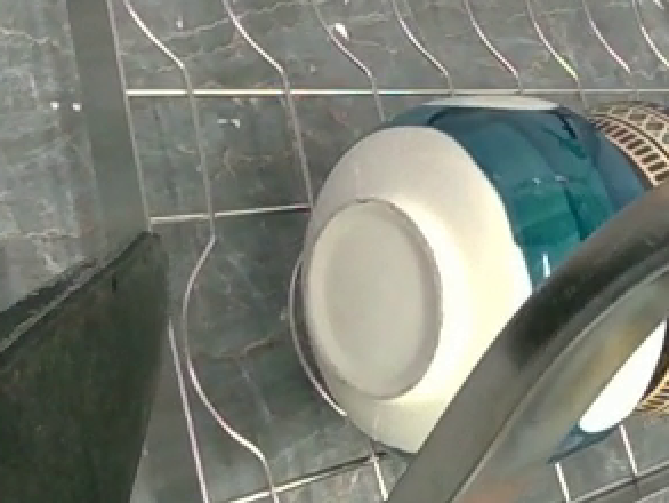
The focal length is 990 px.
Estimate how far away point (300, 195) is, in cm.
38.2
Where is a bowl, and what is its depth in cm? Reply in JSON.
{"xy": [473, 190], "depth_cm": 25.8}
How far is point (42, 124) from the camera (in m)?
0.328
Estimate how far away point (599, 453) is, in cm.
43.1
